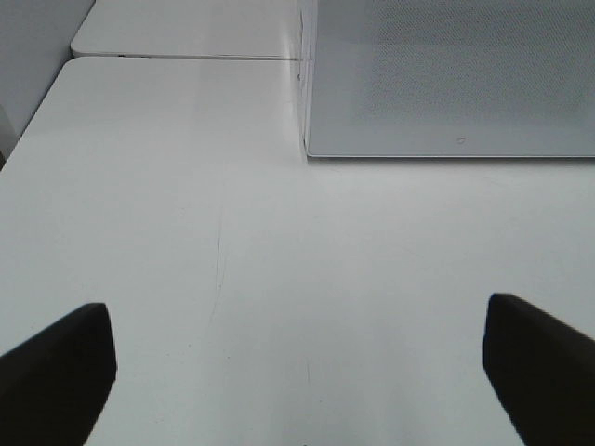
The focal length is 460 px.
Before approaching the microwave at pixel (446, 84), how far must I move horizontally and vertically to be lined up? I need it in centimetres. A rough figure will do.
16 centimeters to the right, 2 centimeters up
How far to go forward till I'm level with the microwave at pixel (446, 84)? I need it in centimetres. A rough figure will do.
~38 centimeters
